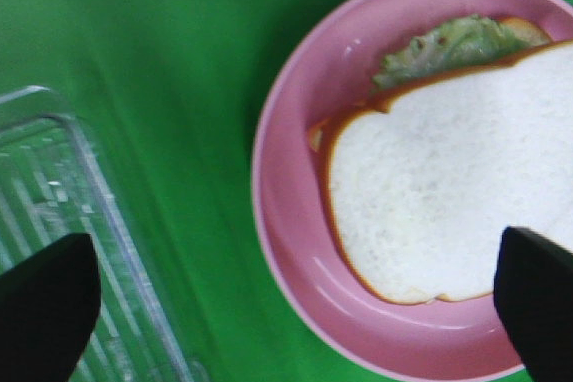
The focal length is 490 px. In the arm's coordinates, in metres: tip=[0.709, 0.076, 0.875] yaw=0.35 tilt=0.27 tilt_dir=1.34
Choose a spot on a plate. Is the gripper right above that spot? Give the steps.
Plate: pixel (437, 342)
Where the gripper would land: (256, 169)
Gap right in the picture ~ 0.102 m
Gap up in the picture ~ -0.101 m
Picture right, in the arm's axes = (cos(yaw), sin(yaw)) = (cos(0.35), sin(0.35)) = (0.939, 0.343)
Picture up, in the arm's axes = (-sin(yaw), cos(yaw)) = (-0.343, 0.939)
Move = gap right * picture right + gap up * picture up = 0.102 * (0.939, 0.343) + (-0.101) * (-0.343, 0.939) = (0.130, -0.060) m
Target = tip + move = (0.709, 0.076) + (0.130, -0.060) = (0.839, 0.016) m
Distance to move = sqrt(0.130**2 + (-0.060)**2) = 0.143 m
Lined up (within 0.02 m)? 0.143 >= 0.02, so no
